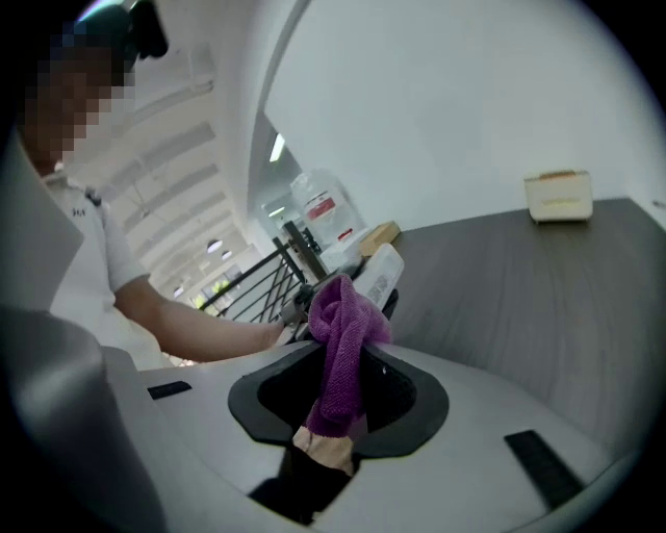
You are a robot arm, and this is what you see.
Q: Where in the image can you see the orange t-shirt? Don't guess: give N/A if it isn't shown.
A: N/A
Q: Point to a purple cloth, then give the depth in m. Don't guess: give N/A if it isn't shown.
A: (348, 327), 0.1 meters
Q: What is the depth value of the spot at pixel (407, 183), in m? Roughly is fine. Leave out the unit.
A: 0.7
